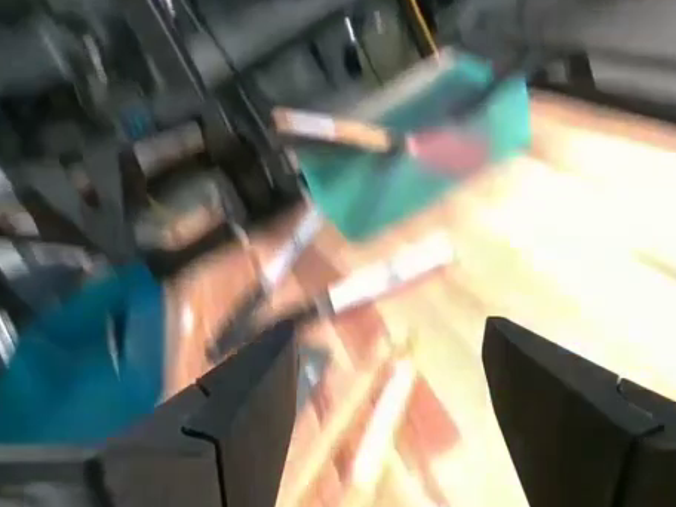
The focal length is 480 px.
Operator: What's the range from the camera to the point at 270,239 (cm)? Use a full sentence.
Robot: The point at 270,239 sits 64.6 cm from the camera.
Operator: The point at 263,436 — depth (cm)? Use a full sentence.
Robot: Looking through the camera, the point at 263,436 is about 7.6 cm away.
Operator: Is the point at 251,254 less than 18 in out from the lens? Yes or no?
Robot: no
